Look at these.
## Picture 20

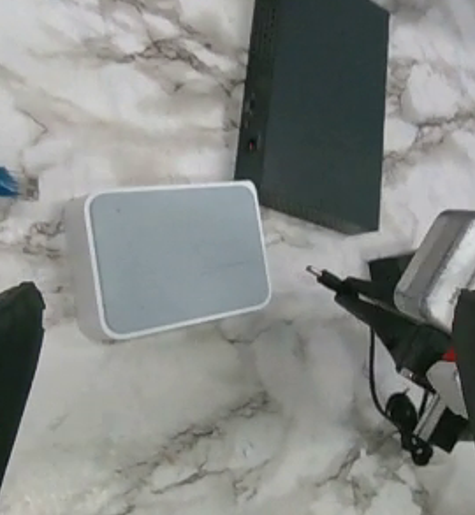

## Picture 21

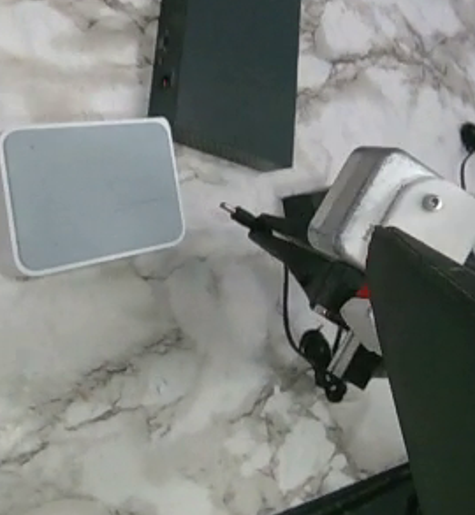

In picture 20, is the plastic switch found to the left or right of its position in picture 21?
right
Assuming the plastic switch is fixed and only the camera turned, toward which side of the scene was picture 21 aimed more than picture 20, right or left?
right
